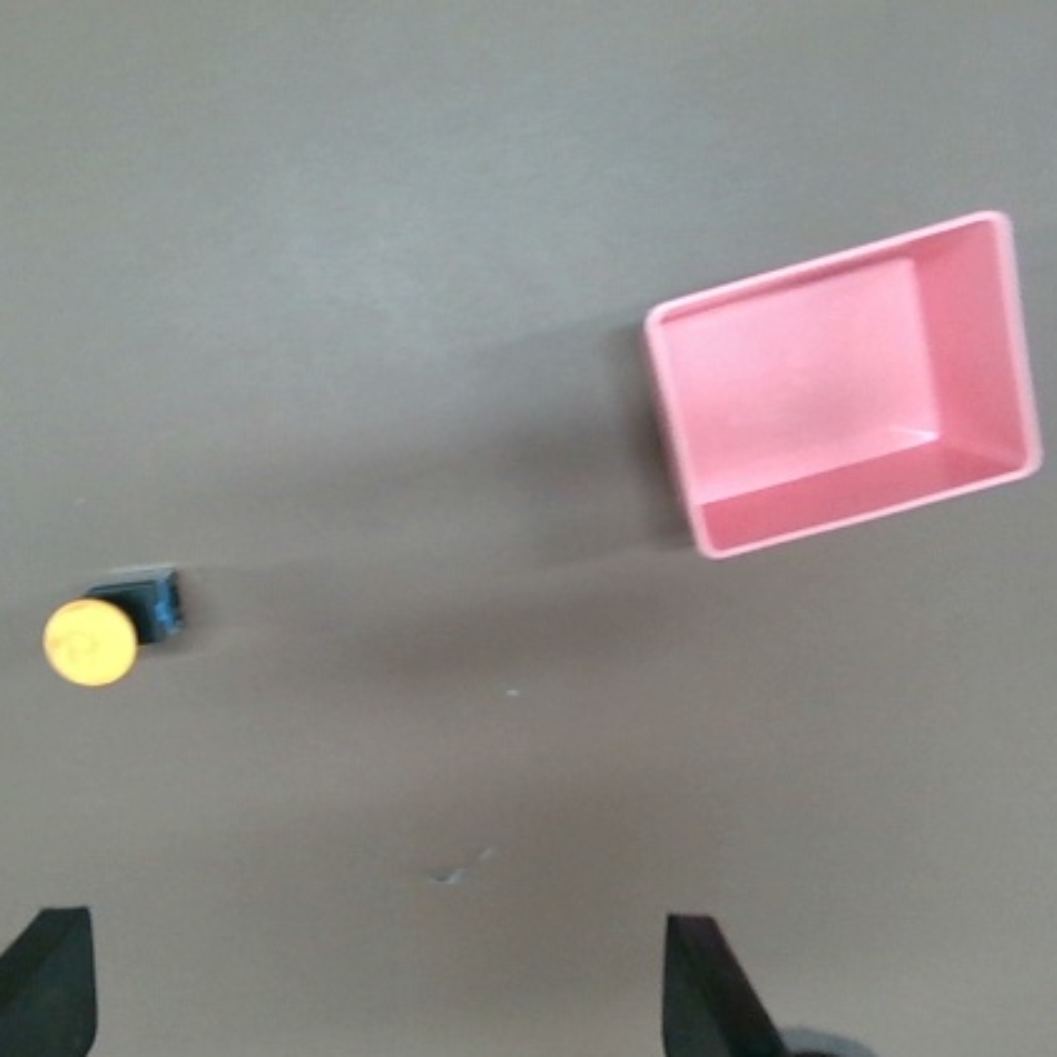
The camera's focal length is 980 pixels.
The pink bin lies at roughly 46.2 cm from the camera.
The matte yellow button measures 3.9 cm across.
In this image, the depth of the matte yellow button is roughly 41.8 cm.
